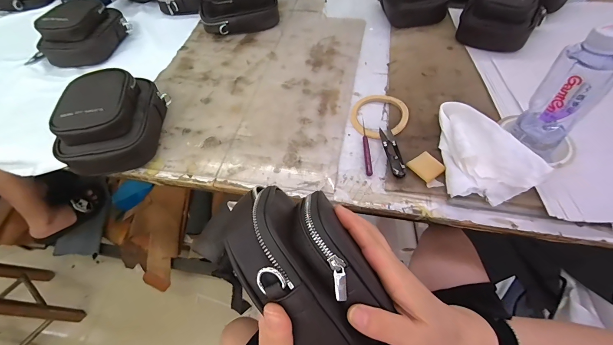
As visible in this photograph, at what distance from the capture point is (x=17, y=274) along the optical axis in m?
1.015

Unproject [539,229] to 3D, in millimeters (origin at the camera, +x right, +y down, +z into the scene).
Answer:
(291, 71, 352)

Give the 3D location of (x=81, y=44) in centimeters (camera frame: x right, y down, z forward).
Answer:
(-45.9, -26.2, 57.6)

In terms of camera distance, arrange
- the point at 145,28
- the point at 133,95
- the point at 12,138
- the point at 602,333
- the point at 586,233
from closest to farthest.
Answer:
the point at 602,333 → the point at 586,233 → the point at 133,95 → the point at 12,138 → the point at 145,28

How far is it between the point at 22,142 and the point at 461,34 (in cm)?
84.0

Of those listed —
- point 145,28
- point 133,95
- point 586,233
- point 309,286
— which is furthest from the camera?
point 145,28

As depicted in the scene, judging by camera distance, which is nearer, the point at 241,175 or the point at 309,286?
the point at 309,286

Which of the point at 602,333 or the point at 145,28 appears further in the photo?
the point at 145,28

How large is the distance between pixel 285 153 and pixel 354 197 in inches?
4.90

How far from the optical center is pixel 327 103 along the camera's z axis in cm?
49.7

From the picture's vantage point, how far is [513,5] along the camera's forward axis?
1.600 ft

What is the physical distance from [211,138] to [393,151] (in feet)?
0.941

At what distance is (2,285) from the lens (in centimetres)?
95.2

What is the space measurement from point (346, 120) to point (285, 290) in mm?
338

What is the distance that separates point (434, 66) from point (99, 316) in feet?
4.468

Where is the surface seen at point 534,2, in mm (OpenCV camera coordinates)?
(395, -295, 488)

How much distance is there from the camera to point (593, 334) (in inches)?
11.20

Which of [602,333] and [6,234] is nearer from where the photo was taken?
[602,333]

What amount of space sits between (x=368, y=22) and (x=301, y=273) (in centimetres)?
64.7

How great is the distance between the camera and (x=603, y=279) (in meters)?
0.782

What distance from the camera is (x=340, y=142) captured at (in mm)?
448

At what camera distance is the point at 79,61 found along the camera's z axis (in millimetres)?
591

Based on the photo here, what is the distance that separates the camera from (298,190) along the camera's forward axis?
39.7 centimetres
